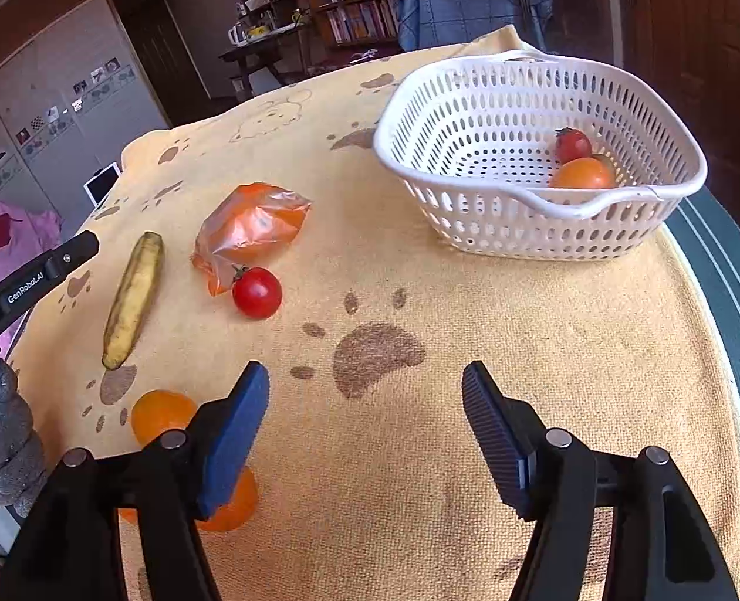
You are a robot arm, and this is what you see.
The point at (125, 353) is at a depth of 216 mm.
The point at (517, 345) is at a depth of 155 mm.
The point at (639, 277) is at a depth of 154 mm.
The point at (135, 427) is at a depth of 146 mm.
